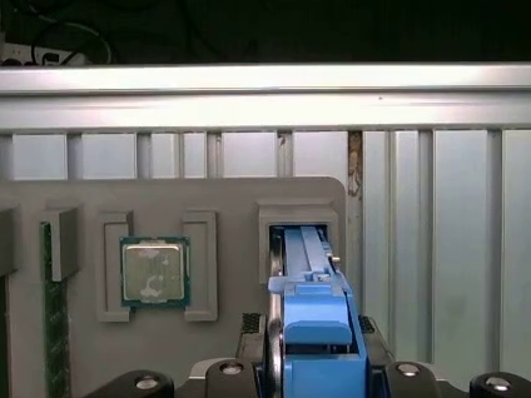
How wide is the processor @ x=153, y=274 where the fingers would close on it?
It's about 3.6 cm across.
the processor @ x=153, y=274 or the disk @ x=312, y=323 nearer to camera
It looks like the disk is nearer.
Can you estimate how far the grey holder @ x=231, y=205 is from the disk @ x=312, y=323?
roughly 14.9 cm
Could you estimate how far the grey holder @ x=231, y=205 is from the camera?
It's roughly 27.3 cm from the lens.
